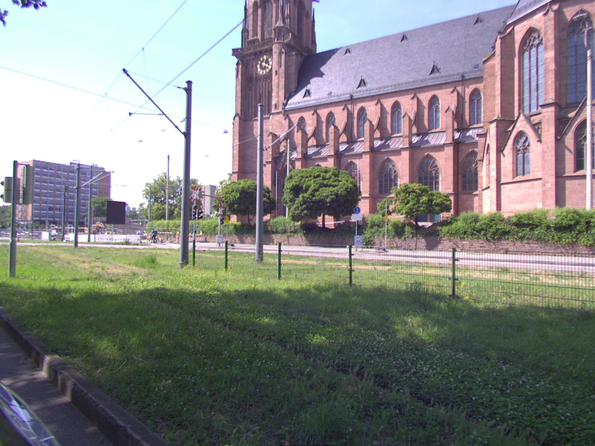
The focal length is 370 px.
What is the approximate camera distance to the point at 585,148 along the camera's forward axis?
2805 centimetres

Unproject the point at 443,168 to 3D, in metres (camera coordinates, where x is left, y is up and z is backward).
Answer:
(-17.31, 6.29, -43.20)

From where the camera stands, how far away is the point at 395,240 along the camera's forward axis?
31.9 meters

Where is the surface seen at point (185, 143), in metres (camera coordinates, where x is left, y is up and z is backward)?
(4.42, 3.06, -14.91)

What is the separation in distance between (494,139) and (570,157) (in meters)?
6.43

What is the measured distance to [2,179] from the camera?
1076cm

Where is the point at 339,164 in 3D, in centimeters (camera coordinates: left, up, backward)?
(-579, 778, -5006)

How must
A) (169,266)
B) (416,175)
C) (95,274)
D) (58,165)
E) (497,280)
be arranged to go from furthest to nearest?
(416,175) > (58,165) > (169,266) > (95,274) > (497,280)

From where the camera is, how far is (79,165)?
1327 inches

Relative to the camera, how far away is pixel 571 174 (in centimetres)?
2825

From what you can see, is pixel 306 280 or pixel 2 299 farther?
pixel 306 280

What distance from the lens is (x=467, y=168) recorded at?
139ft

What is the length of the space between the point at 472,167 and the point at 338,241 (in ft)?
62.0

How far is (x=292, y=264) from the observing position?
18.6m

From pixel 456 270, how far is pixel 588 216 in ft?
49.1

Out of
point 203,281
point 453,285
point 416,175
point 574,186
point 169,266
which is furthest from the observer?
point 416,175

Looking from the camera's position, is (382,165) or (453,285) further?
(382,165)

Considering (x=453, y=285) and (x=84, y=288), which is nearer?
(x=84, y=288)

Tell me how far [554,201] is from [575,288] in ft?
76.2

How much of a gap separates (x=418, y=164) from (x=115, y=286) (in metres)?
41.4

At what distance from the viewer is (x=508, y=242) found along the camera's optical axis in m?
26.0

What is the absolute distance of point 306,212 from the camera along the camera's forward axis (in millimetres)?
34697

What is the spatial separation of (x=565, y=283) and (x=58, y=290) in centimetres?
1380
